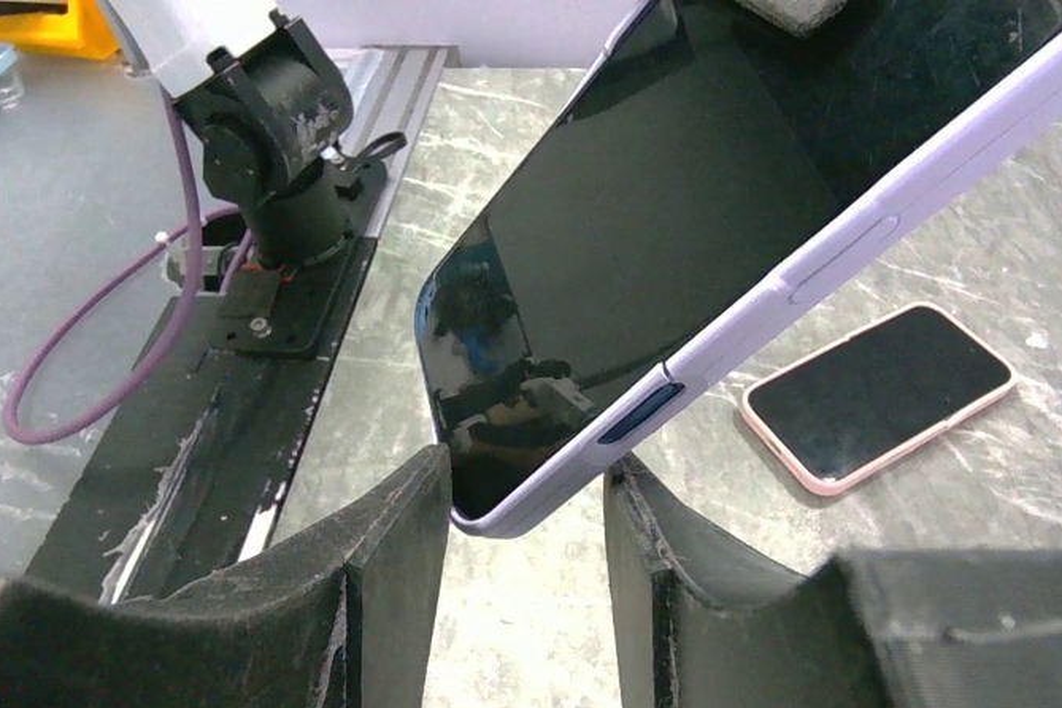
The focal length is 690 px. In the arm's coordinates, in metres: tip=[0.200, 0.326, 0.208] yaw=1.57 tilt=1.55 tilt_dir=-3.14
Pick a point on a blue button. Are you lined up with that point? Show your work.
Blue button: at (670, 389)
Spot straight below the gripper: (528, 464)
Gap right in the picture ≈ 0.025 m
Gap up in the picture ≈ -0.012 m (measured parallel to the ground, though from here the point appears above the landing spot)
Picture right, in the arm's axes = (cos(yaw), sin(yaw)) = (cos(1.57), sin(1.57)) = (0.001, 1.000)
Picture up, in the arm's axes = (-sin(yaw), cos(yaw)) = (-1.000, 0.001)
Move = gap right × picture right + gap up × picture up = 0.025 × (0.001, 1.000) + (-0.012) × (-1.000, 0.001) = (0.012, 0.025) m
Goal = tip + move = (0.200, 0.326) + (0.012, 0.025) = (0.212, 0.351) m
Distance to move = √(0.012² + 0.025²) = 0.028 m
Lined up (within 0.02 m)? 0.028 ≥ 0.02, so no
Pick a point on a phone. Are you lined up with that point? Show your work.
Phone: at (853, 405)
Spot straight below the gripper: (528, 464)
Gap right in the picture ≈ 0.164 m
Gap up in the picture ≈ 0.149 m
Picture right, in the arm's axes = (cos(yaw), sin(yaw)) = (cos(1.57), sin(1.57)) = (0.001, 1.000)
Picture up, in the arm's axes = (-sin(yaw), cos(yaw)) = (-1.000, 0.001)
Move = gap right × picture right + gap up × picture up = 0.164 × (0.001, 1.000) + 0.149 × (-1.000, 0.001) = (-0.149, 0.164) m
Goal = tip + move = (0.200, 0.326) + (-0.149, 0.164) = (0.051, 0.490) m
Distance to move = √((-0.149)² + 0.164²) = 0.222 m
Lined up (within 0.02 m)? 0.222 ≥ 0.02, so no
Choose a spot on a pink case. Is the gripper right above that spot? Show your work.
Pink case: at (826, 488)
Spot straight below the gripper: (528, 464)
Gap right in the picture ≈ 0.138 m
Gap up in the picture ≈ 0.099 m (measured parallel to the ground, though from here the point appears below the landing spot)
Picture right, in the arm's axes = (cos(yaw), sin(yaw)) = (cos(1.57), sin(1.57)) = (0.001, 1.000)
Picture up, in the arm's axes = (-sin(yaw), cos(yaw)) = (-1.000, 0.001)
Move = gap right × picture right + gap up × picture up = 0.138 × (0.001, 1.000) + 0.099 × (-1.000, 0.001) = (-0.099, 0.138) m
Goal = tip + move = (0.200, 0.326) + (-0.099, 0.138) = (0.101, 0.464) m
Distance to move = √((-0.099)² + 0.138²) = 0.170 m
Lined up (within 0.02 m)? 0.170 ≥ 0.02, so no
